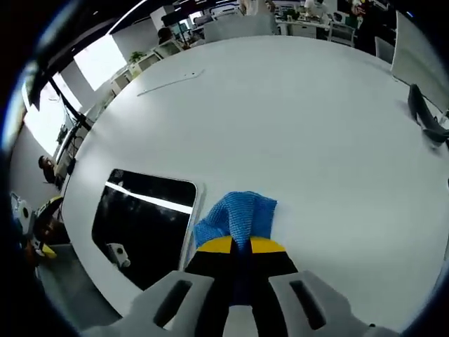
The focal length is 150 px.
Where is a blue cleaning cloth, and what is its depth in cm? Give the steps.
Location: (242, 215)
Endpoints: (233, 240), (236, 191)
Apparent size = √((236 - 233)² + (240 - 191)²) = 49 px
True size ≈ 3.7 cm
Distance from the camera = focal length · true size / apparent size = 150 · 3.7 / 49 = 11.3 cm
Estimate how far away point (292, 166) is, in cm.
16.5
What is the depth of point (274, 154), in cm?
17.7
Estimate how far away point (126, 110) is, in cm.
40.0
